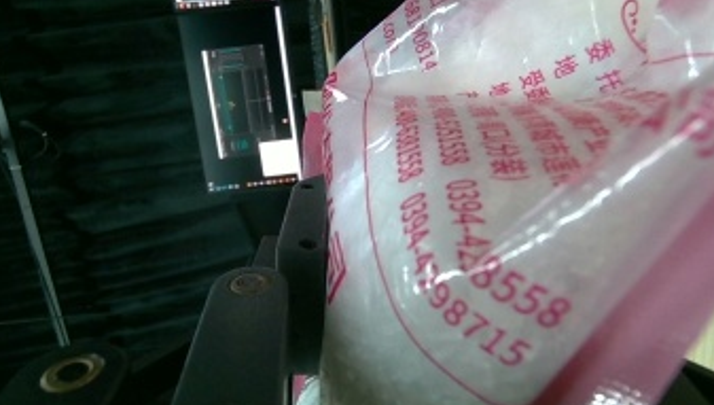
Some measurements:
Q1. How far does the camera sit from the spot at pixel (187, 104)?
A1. 2.44m

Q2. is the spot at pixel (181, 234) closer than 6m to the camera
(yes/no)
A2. Yes

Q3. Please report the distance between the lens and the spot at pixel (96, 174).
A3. 2.52m

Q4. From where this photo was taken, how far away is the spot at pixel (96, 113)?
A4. 2.45m

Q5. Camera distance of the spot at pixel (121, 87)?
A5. 2.43m

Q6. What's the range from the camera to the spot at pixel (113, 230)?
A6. 2.58m

